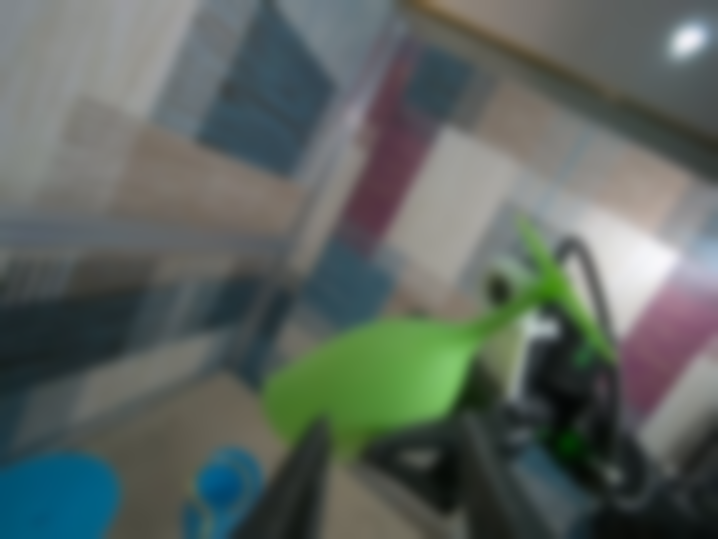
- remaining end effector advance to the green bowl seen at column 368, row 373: 2 inches
